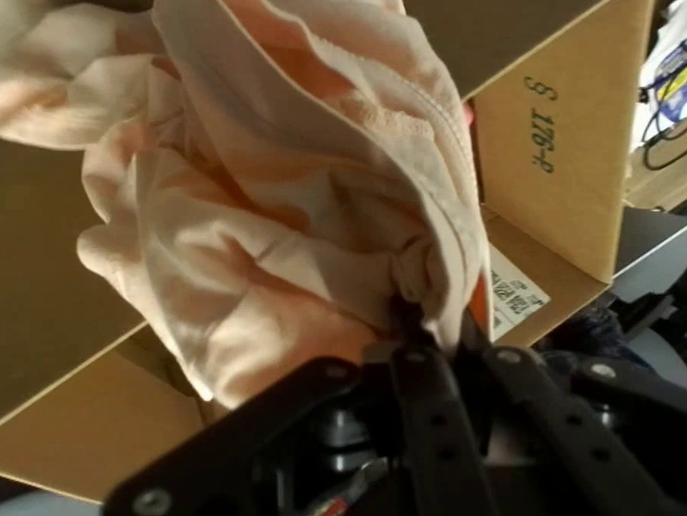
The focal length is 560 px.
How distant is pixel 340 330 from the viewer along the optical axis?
15.2 cm

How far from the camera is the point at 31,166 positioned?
0.368 meters

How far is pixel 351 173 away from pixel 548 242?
49.8 centimetres

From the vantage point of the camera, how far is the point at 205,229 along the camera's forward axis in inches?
5.91

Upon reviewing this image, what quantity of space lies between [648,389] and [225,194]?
0.372ft

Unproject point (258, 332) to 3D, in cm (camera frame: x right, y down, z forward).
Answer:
(-2.3, 2.0, 15.3)

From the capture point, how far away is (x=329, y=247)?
0.150 meters

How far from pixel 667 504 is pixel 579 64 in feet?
1.347

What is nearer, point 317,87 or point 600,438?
point 600,438

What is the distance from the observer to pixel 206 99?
6.15 inches

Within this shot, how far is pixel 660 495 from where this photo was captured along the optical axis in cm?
7.9

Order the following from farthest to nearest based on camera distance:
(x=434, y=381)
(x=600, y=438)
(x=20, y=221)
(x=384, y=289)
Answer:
1. (x=20, y=221)
2. (x=384, y=289)
3. (x=434, y=381)
4. (x=600, y=438)

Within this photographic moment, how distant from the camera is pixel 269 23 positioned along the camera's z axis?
0.153 meters

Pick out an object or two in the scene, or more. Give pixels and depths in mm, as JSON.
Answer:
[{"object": "cream-peach garment", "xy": [295, 206], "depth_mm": 153}]

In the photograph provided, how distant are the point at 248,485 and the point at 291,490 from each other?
0.073 ft

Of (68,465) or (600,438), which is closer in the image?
(600,438)

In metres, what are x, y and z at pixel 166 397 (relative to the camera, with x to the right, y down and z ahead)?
(-0.188, 0.147, 0.594)

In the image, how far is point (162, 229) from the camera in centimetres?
15.3
